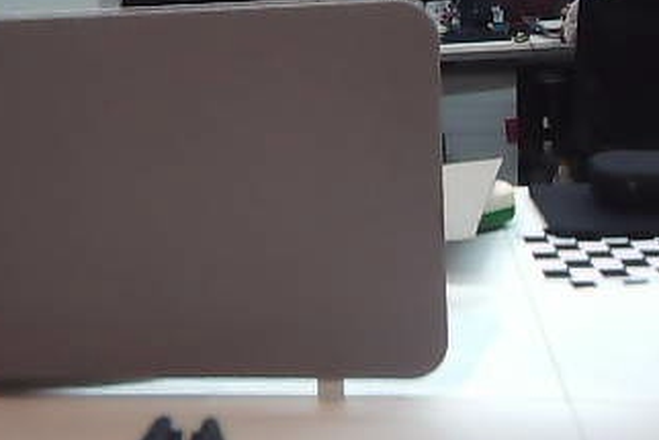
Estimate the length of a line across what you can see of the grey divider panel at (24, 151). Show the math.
Physical span ≈ 33.2 cm
Opposite edges: (21, 20), (31, 386)
Span in the image = √((31 - 21)² + (386 - 20)²) = 366 px
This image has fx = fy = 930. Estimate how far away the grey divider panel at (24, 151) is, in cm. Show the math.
Distance = focal length · physical span / span in the image = 930 · 33.2 / 366 = 84.4 cm
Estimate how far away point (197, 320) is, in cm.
79.6
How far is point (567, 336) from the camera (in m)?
0.915
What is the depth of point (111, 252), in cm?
79.1
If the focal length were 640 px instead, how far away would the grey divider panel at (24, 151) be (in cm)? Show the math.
Distance = focal length · physical span / span in the image = 640 · 33.2 / 366 = 58.1 cm
